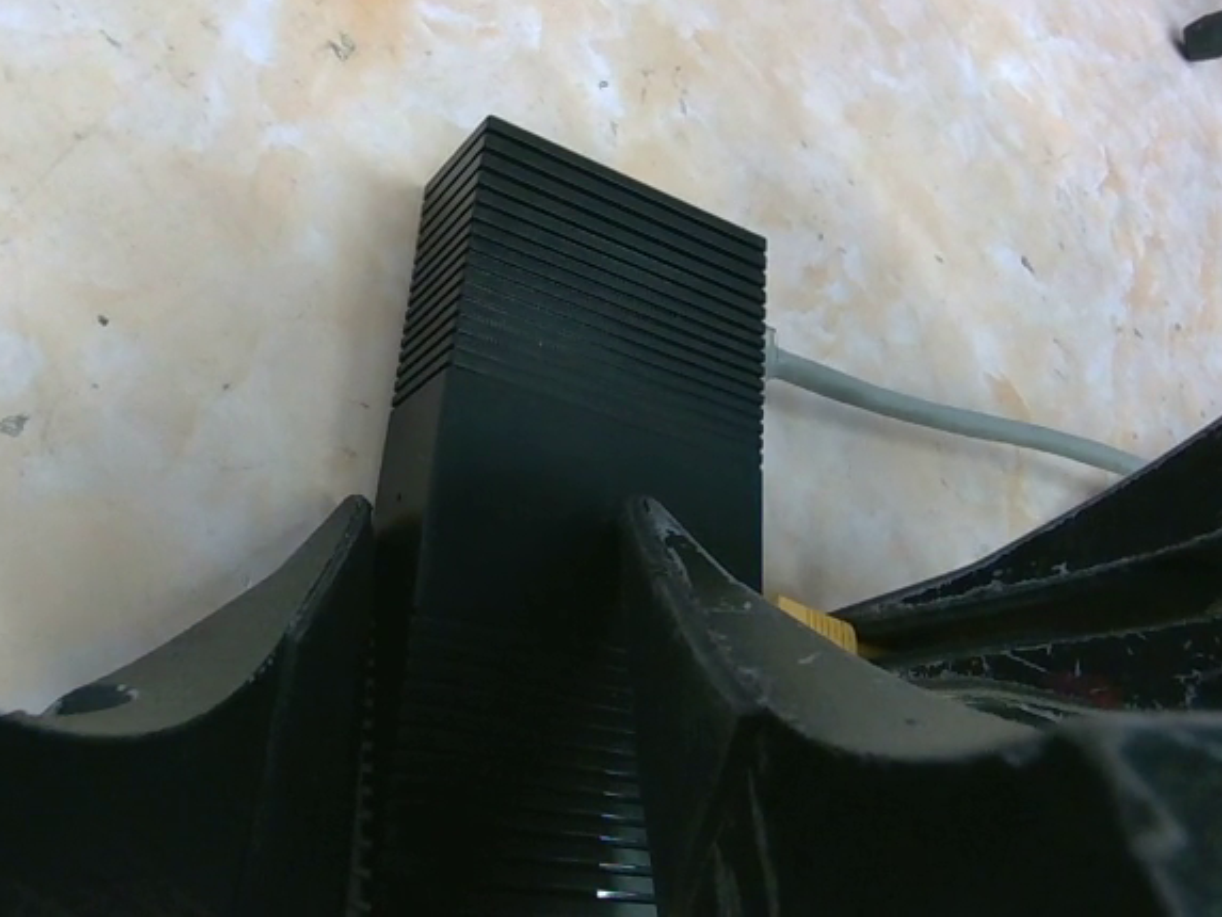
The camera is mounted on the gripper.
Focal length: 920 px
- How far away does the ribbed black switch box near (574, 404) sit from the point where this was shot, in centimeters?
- Roughly 15.3 centimeters
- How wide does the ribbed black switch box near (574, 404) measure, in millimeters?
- Roughly 68 millimeters
